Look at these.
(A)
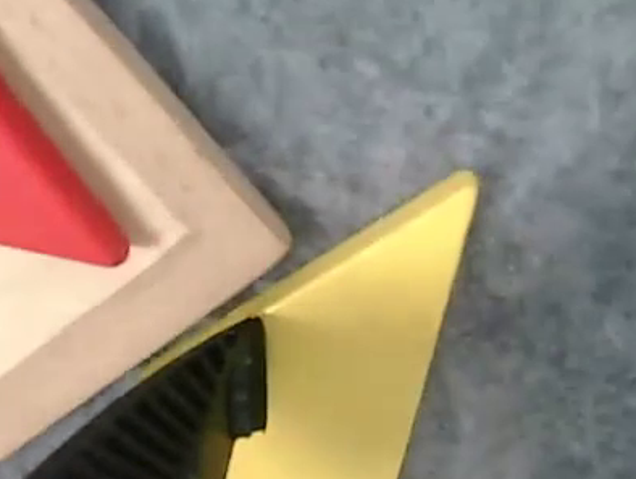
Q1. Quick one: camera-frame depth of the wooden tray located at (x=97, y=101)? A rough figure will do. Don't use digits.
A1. ten centimetres

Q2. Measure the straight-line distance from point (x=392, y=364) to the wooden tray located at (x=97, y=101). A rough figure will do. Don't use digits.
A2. seven centimetres

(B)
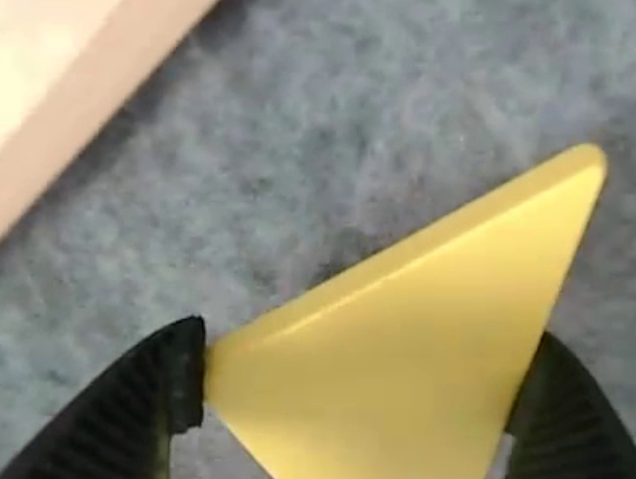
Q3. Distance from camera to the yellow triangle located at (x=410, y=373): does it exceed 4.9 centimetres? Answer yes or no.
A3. yes

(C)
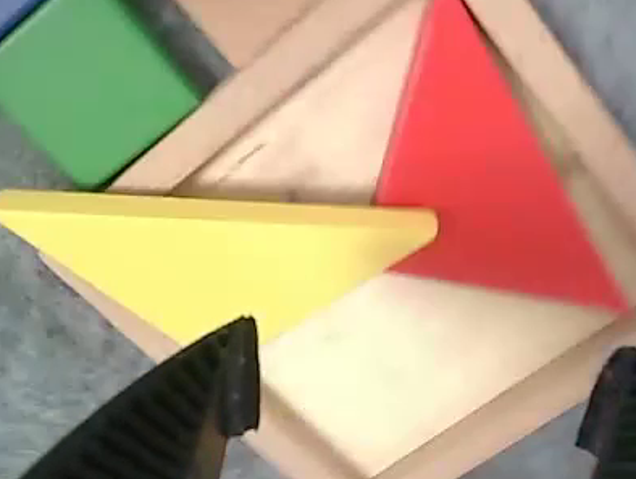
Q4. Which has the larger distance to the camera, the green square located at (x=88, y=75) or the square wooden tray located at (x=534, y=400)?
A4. the square wooden tray

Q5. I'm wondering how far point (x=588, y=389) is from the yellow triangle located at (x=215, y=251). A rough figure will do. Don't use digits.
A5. eleven centimetres

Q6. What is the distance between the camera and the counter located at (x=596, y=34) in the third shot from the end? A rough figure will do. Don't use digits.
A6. eleven centimetres

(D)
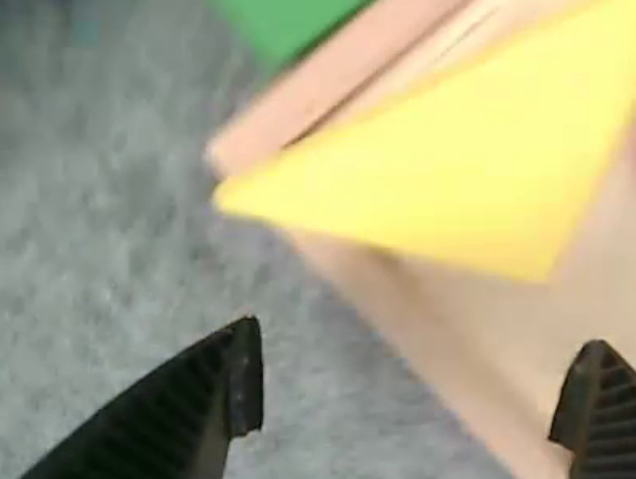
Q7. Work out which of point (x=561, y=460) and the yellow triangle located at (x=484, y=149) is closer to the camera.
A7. the yellow triangle located at (x=484, y=149)

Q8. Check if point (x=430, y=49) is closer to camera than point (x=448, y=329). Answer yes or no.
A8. yes

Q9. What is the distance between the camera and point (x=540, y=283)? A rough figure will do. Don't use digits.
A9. sixteen centimetres

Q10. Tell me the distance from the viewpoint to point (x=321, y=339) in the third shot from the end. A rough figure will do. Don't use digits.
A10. twelve centimetres

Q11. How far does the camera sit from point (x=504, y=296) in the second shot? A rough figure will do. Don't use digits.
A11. eleven centimetres

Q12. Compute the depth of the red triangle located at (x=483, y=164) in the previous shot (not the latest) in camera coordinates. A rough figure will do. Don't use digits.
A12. eighteen centimetres

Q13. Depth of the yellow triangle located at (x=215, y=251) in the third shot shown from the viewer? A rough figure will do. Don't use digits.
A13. seventeen centimetres

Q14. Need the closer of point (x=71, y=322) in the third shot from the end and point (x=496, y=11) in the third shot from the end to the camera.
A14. point (x=496, y=11) in the third shot from the end

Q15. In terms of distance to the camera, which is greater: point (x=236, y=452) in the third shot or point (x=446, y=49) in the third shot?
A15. point (x=236, y=452) in the third shot

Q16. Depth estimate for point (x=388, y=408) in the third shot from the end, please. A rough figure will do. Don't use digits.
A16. thirteen centimetres

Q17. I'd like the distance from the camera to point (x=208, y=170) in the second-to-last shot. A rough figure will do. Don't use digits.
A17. eighteen centimetres

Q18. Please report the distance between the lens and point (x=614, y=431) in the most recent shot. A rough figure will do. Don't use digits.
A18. ten centimetres

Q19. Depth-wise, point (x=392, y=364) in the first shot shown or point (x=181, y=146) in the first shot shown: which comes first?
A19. point (x=181, y=146) in the first shot shown

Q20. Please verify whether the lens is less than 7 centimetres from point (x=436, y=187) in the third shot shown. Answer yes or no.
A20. no

